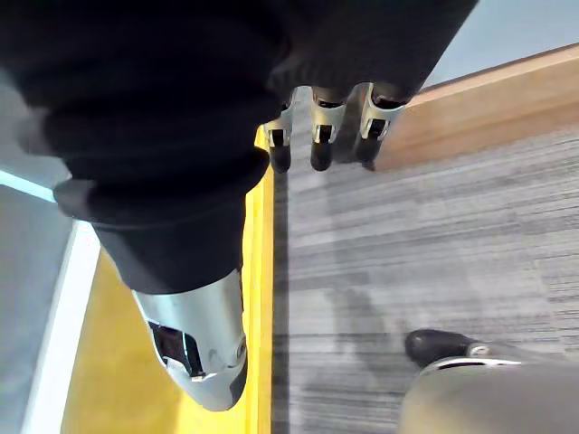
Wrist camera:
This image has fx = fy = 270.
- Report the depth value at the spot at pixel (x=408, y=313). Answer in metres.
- 0.556 metres.
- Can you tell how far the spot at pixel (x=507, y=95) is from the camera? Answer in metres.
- 0.483 metres.
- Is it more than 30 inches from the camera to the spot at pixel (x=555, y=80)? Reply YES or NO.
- NO.
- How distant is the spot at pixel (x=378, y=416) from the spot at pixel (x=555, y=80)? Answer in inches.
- 26.4 inches.
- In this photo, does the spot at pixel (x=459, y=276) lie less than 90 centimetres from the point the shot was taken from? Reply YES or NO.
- YES.
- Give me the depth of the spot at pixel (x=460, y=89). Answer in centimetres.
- 47.4 centimetres.
